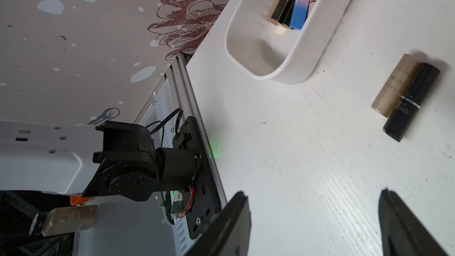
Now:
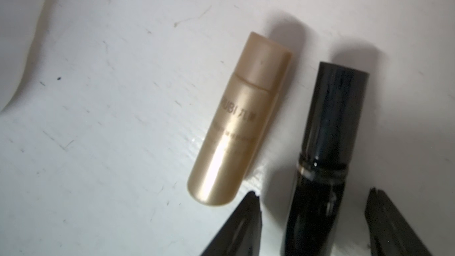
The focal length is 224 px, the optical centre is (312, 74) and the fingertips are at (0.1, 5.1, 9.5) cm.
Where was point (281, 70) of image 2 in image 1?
[414, 67]
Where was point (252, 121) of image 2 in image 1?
[400, 83]
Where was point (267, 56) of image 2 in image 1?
[410, 62]
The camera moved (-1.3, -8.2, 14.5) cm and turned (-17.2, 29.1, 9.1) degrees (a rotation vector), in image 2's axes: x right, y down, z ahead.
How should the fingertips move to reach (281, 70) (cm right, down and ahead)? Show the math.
Same point in image 1: (414, 67)
Lens distortion: small
Corrected for the turn = (414, 67) rotated by (17.2, -29.1, -9.1) degrees = (288, -7)
Disparity in y = -7 - 70 = -77 px
Pixels from centre = -7 - 74 = -81 px
Depth = (focal length * move down - pixels from centre * move ahead) / disparity = (224 * (-8.2) - (-81) * 14.5) / (-77) = (-1836.8 - (-1174.5)) / (-77) = -662.3 / (-77) = 8.6 cm
Right of the camera = (x - centre x) * depth / focal length = (281 - 312) * 8.6 / 224 = -1.2 cm
Down from the camera = (y - centre y) * depth / focal length = (70 - 74) * 8.6 / 224 = -0.2 cm
From the fingertips = (right, down, depth) - fingertips = (-1.2, -0.2, 8.6) - (0.1, 5.1, 9.5) = (-1.3, -5.3, -0.9) cm
Between the fingers? no
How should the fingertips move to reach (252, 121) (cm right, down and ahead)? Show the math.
Same point in image 1: (400, 83)
Lens distortion: small
Corrected for the turn = (400, 83) rotated by (17.2, -29.1, -9.1) degrees = (277, 10)
Disparity in y = 10 - 121 = -111 px
Pixels from centre = 10 - 74 = -64 px
Depth = (focal length * move down - pixels from centre * move ahead) / disparity = (224 * (-8.2) - (-64) * 14.5) / (-111) = (-1836.8 - (-928)) / (-111) = -908.8 / (-111) = 8.2 cm
Right of the camera = (x - centre x) * depth / focal length = (252 - 312) * 8.2 / 224 = -2.2 cm
Down from the camera = (y - centre y) * depth / focal length = (121 - 74) * 8.2 / 224 = 1.7 cm
From the fingertips = (right, down, depth) - fingertips = (-2.2, 1.7, 8.2) - (0.1, 5.1, 9.5) = (-2.3, -3.4, -1.3) cm
Between the fingers? no
